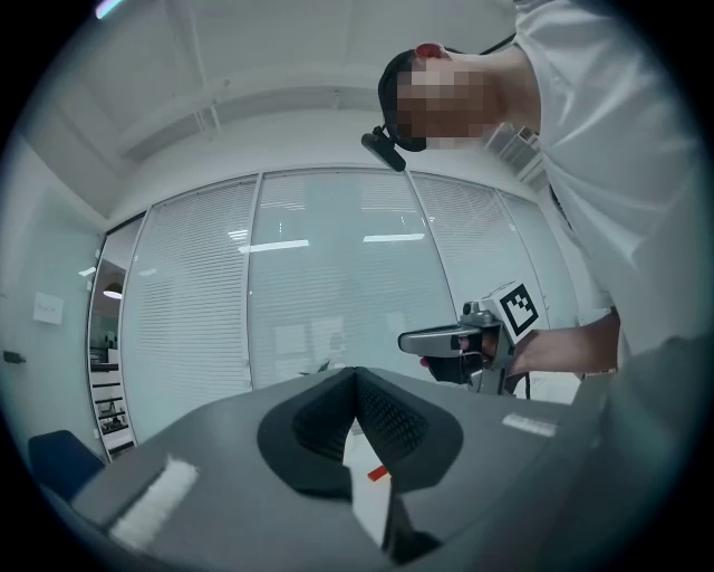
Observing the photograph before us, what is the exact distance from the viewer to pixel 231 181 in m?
0.94

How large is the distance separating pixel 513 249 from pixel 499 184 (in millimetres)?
924

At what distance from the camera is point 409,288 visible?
87.9cm

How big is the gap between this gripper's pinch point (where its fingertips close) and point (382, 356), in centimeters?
72.1

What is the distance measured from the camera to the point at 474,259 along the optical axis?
3.306 ft

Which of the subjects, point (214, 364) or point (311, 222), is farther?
point (311, 222)

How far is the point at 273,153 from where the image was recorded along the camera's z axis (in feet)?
3.47

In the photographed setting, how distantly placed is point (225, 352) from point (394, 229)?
1.12 meters

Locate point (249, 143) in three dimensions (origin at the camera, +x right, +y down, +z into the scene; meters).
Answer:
(-0.975, -1.272, 1.077)

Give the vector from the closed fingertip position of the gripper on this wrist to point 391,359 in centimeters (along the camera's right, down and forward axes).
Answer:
(14.9, 30.1, 65.5)

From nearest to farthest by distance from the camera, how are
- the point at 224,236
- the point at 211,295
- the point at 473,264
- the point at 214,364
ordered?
1. the point at 214,364
2. the point at 211,295
3. the point at 224,236
4. the point at 473,264

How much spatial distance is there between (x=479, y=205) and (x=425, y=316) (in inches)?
46.03

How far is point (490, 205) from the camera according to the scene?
1.24 m

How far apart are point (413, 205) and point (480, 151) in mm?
1879

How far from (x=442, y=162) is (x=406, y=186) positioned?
2.149 ft

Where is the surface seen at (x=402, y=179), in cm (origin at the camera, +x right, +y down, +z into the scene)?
(33.2, -81.0, 113.5)

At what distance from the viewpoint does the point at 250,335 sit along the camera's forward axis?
0.70m

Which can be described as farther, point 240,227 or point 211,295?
point 240,227

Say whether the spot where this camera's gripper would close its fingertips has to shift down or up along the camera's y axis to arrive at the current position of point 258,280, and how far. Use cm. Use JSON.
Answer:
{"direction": "up", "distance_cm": 7.7}

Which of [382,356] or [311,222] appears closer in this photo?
[382,356]

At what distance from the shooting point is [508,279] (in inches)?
39.84

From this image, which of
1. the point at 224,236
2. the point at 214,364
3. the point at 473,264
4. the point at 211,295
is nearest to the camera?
the point at 214,364

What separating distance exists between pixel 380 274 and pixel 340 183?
694 millimetres

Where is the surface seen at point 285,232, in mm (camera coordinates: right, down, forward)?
(-413, -297, 880)

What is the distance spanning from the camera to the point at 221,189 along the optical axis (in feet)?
3.03

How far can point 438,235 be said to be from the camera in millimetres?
1015

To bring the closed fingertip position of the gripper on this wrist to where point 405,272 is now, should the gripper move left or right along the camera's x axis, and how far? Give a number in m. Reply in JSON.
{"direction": "right", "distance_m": 0.251}
